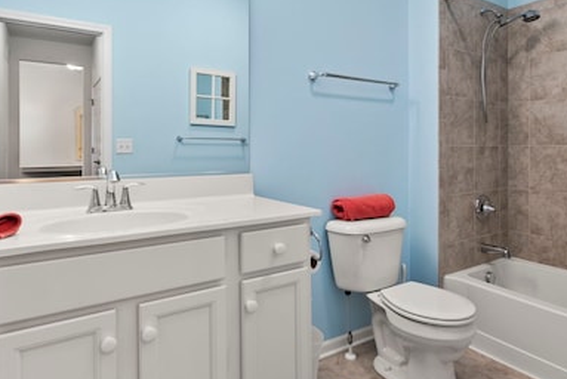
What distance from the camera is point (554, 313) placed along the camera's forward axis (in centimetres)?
177

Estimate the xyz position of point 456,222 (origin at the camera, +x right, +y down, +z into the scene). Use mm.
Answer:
(1019, 180, 2225)

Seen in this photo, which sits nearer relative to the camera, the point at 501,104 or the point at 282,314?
the point at 282,314

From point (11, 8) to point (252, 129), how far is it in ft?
3.18

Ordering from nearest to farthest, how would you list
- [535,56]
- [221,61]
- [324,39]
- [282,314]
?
[282,314]
[221,61]
[324,39]
[535,56]

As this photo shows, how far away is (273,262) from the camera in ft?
4.09

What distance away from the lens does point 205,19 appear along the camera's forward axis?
152 cm

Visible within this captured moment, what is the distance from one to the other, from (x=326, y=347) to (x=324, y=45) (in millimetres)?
1567

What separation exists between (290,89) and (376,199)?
730mm

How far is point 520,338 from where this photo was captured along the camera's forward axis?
6.28ft

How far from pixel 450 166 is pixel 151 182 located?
64.3 inches

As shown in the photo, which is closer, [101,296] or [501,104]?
[101,296]

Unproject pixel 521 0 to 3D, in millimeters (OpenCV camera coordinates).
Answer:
(1587, -1261, 2323)

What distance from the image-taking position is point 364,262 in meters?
1.91

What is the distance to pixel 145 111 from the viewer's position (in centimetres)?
146

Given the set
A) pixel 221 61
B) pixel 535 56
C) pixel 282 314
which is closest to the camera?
pixel 282 314

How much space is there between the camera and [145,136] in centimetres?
147

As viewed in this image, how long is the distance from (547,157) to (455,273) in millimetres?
946

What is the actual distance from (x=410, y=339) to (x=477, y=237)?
1010 mm

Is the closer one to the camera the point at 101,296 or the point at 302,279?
the point at 101,296

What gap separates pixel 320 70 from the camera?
6.13ft

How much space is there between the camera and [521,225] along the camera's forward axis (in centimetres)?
249

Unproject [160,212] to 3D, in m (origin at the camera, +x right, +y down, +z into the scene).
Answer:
(-0.43, 0.07, 1.36)
